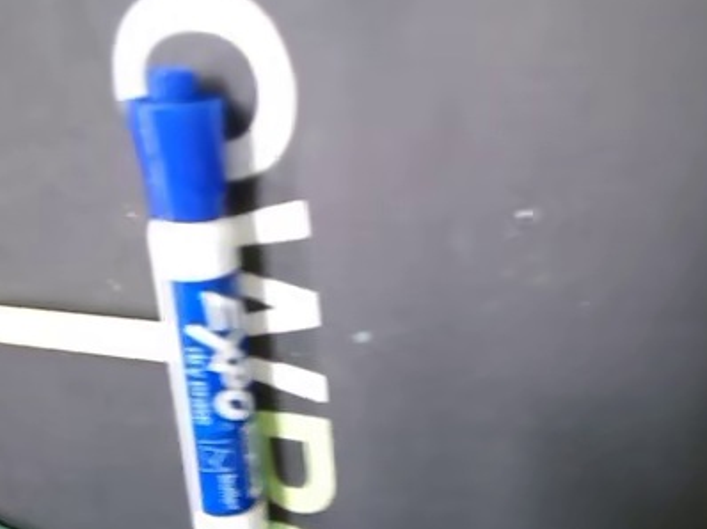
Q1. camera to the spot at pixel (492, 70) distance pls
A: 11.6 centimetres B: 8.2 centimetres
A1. A

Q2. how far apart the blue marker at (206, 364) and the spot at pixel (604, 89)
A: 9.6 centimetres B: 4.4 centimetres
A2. A

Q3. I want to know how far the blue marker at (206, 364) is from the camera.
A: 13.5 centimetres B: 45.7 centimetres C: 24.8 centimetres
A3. A

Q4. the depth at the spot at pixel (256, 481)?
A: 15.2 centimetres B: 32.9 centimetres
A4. A

